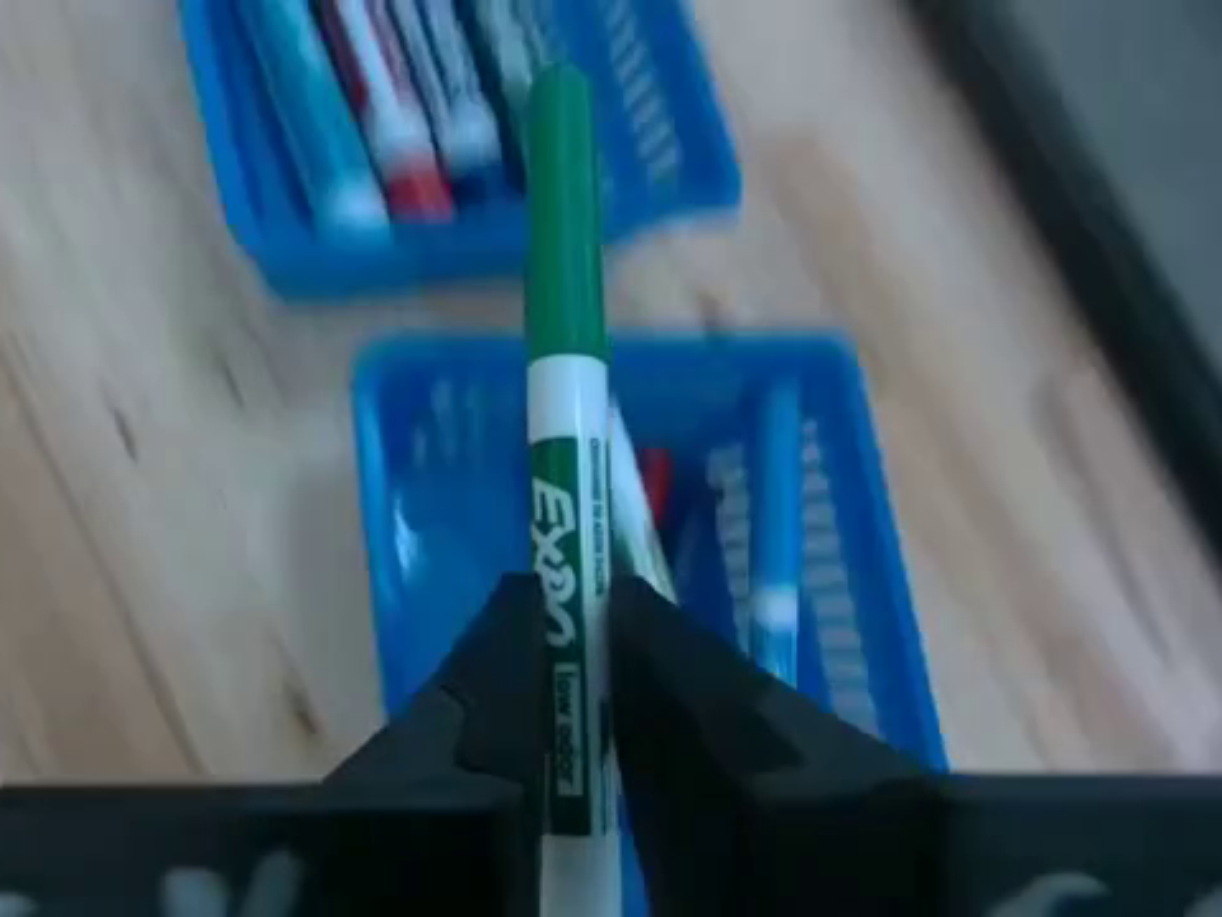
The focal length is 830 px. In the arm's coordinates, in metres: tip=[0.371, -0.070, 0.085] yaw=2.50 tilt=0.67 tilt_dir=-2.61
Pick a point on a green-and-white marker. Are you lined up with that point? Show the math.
Green-and-white marker: at (568, 408)
Spot straight below the gripper: (420, 635)
Offset right in the picture ≈ -0.004 m
Offset up in the picture ≈ 0.025 m
Picture right, in the arm's axes = (cos(yaw), sin(yaw)) = (cos(2.50), sin(2.50)) = (-0.801, 0.598)
Picture up, in the arm's axes = (-sin(yaw), cos(yaw)) = (-0.598, -0.801)
Move = offset right * picture right + offset up * picture up = -0.004 * (-0.801, 0.598) + 0.025 * (-0.598, -0.801) = (-0.012, -0.022) m
New position = tip + move = (0.371, -0.070) + (-0.012, -0.022) = (0.359, -0.092) m
Length of the move = sqrt((-0.012)^2 + (-0.022)^2) = 0.025 m
Lined up (within 0.02 m)? 0.025 >= 0.02, so no
